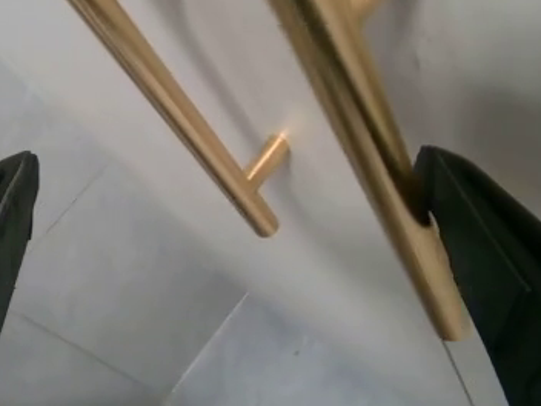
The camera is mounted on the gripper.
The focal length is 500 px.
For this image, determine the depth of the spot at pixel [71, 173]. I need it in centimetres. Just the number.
52.7
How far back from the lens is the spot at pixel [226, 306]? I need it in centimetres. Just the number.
78.6
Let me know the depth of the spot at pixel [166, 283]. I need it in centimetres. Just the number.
68.5
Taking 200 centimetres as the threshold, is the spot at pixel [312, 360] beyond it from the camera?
Nope
